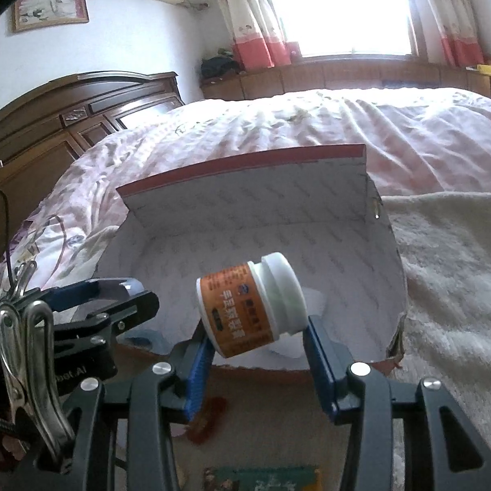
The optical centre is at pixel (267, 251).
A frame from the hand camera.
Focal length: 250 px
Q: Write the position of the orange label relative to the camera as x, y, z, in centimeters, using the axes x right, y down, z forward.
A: (-0.8, 2.3, 9.4)
